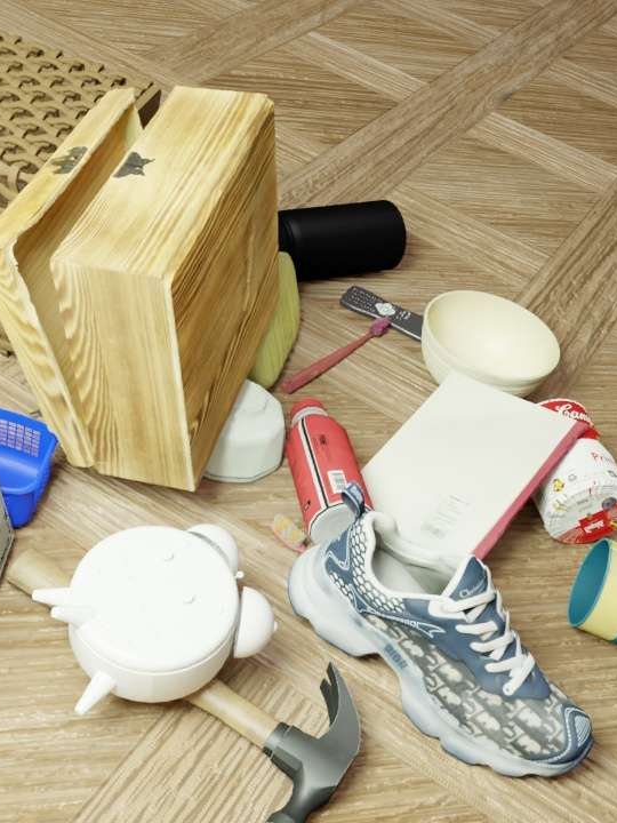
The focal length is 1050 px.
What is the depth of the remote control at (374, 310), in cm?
123.2
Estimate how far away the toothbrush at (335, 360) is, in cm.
115.1
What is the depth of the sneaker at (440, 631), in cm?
81.7
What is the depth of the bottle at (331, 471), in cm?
97.5
